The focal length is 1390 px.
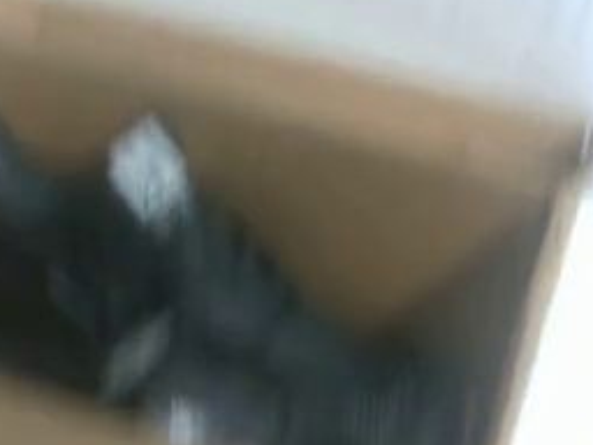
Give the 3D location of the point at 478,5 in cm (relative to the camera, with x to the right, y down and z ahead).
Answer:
(9.7, -11.7, 77.5)

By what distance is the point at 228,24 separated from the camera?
2.703 feet

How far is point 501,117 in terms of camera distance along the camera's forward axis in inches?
29.71

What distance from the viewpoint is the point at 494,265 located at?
610 millimetres

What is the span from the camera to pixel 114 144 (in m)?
0.637

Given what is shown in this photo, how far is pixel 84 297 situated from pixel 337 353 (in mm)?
108

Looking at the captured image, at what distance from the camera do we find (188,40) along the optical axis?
778 mm

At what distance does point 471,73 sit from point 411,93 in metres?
0.053

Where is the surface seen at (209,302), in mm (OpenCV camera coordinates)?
(-35, 33, 570)

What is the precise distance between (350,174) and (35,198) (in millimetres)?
138

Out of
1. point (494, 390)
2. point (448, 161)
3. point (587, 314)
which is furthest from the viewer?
point (587, 314)

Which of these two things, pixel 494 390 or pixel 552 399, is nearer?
pixel 494 390

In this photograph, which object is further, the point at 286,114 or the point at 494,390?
the point at 286,114

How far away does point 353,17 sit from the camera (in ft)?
2.621

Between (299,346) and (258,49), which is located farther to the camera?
(258,49)

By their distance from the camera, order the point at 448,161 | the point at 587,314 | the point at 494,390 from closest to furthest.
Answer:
1. the point at 494,390
2. the point at 448,161
3. the point at 587,314

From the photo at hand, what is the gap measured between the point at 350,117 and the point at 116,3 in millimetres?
154

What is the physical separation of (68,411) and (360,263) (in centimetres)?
22.8

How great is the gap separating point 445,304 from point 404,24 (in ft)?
0.729

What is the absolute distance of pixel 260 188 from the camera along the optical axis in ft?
2.073

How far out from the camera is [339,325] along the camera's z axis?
0.606 m

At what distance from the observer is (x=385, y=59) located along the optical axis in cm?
80.8

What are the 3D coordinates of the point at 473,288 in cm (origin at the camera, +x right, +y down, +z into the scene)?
(7.6, 2.9, 61.6)
